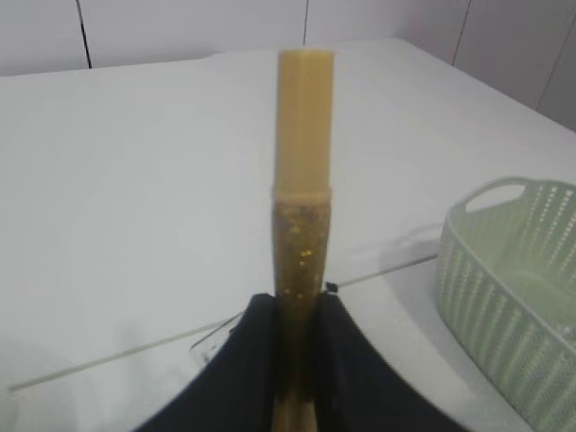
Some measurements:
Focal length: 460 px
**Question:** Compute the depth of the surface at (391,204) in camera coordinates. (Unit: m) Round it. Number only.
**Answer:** 0.52

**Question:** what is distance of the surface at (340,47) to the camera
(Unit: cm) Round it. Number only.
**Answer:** 91

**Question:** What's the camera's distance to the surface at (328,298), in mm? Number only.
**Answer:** 115

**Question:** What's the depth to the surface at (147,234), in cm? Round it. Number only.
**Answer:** 45

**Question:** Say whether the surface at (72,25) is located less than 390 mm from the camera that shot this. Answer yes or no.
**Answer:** no

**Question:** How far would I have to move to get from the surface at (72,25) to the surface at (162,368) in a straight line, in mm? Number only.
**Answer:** 626

